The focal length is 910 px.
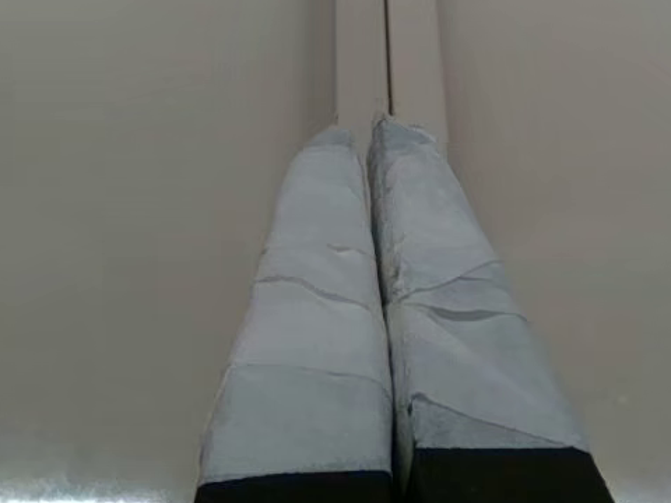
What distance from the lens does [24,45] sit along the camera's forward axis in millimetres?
262

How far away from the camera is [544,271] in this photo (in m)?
0.237

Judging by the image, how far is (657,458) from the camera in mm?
212

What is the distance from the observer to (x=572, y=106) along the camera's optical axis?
0.268 meters

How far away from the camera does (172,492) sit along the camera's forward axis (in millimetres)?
197

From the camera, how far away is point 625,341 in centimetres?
22.8

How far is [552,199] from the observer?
0.818 feet

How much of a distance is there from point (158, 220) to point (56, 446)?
6.3cm

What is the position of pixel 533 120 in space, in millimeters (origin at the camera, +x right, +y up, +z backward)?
(56, 38, -264)

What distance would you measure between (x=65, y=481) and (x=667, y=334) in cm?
14.7

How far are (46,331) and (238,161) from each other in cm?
6.8

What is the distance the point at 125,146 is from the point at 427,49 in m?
0.085

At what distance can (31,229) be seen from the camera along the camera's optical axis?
0.750 feet

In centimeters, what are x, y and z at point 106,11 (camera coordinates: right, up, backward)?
(-7.0, 7.3, -27.1)

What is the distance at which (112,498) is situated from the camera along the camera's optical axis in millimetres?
195

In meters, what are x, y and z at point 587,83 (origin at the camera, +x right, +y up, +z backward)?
(0.075, 0.050, -0.274)

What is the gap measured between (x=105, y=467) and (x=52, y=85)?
114 millimetres

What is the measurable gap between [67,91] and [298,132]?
6.7cm
